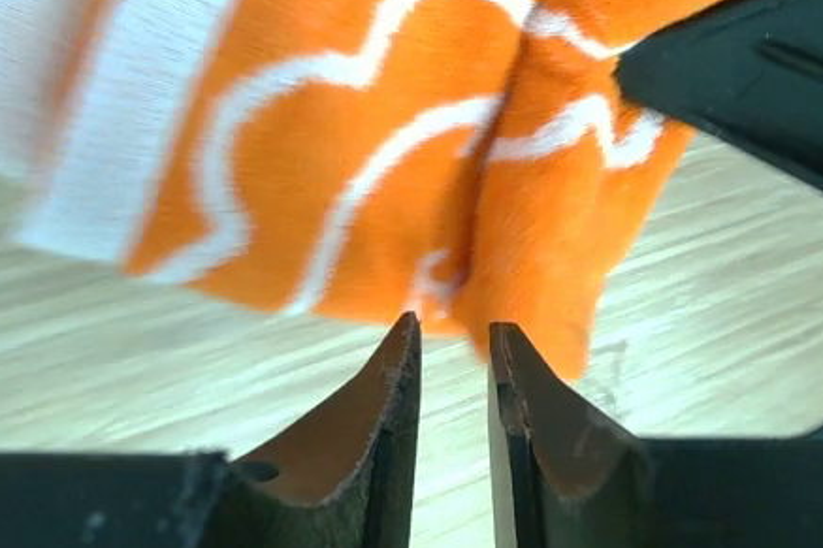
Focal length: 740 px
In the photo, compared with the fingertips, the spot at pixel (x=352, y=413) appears lower.
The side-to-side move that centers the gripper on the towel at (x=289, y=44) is 1.4 in to the left.
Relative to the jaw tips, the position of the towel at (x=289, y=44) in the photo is higher.
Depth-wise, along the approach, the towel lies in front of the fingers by 1.9 in.
